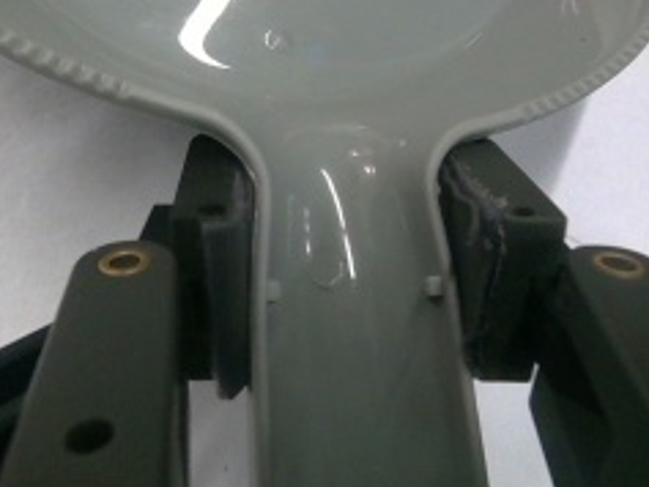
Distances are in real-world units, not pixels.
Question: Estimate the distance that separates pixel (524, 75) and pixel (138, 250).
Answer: Roughly 3.2 in.

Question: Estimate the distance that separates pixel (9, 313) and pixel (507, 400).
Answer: Roughly 4.1 in.

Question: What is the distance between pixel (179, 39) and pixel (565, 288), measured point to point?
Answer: Roughly 3.3 in.

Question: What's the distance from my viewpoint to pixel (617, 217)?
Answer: Roughly 5.9 in.

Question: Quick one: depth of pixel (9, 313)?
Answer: Roughly 4.3 in.

